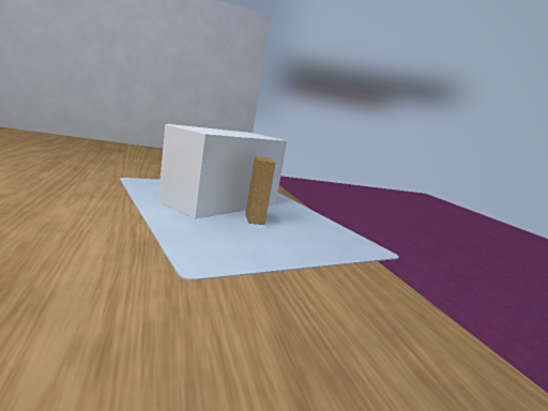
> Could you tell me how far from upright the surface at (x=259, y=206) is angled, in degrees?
0
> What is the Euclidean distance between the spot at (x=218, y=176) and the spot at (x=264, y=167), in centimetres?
7.9
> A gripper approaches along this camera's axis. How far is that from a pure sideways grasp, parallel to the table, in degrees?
14
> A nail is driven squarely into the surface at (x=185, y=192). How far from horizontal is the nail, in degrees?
0
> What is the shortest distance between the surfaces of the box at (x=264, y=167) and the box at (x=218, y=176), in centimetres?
2.0
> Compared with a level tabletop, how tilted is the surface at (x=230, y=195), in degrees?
90
